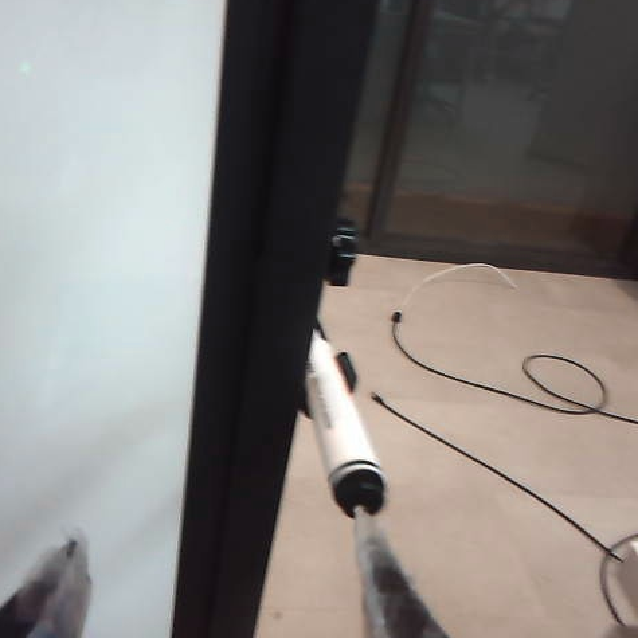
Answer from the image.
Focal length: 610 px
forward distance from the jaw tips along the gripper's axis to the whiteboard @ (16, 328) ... 10.1 centimetres.
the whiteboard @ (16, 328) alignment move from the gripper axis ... Left by 7.7 centimetres / down by 2.5 centimetres.
